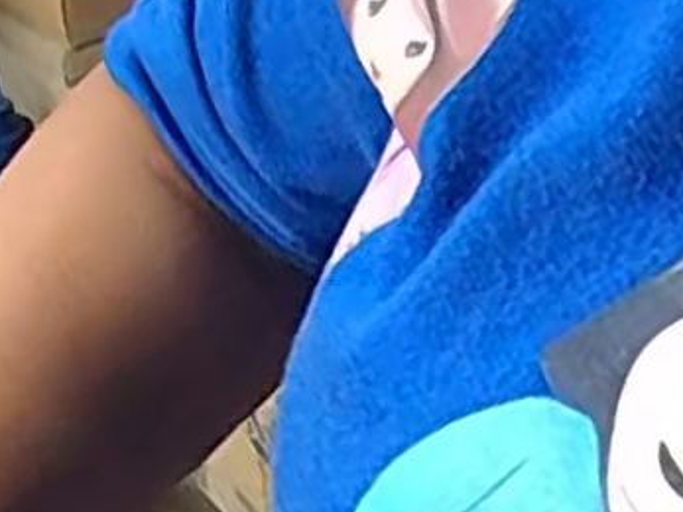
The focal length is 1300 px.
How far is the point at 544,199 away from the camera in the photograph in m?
0.18

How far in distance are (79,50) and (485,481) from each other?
3.234 feet

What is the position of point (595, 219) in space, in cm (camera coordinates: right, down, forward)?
(3.3, -0.5, 17.2)

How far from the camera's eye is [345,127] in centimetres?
28.2

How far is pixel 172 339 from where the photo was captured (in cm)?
32.4

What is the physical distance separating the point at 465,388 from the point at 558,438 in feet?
0.05

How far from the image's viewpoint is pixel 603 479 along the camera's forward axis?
0.521 feet

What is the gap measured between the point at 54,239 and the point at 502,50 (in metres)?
0.15

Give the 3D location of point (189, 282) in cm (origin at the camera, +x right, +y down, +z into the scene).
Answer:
(-3.8, 0.7, 32.3)

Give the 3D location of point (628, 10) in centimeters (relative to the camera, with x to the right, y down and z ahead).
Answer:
(3.9, -3.4, 18.2)

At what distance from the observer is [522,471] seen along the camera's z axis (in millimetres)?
164

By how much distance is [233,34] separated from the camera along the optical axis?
29.0 cm

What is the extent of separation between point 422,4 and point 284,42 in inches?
3.10

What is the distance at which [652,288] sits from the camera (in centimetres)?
16.7

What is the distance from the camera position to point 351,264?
0.677ft

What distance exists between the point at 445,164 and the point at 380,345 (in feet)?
0.09

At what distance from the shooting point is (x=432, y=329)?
0.18 m
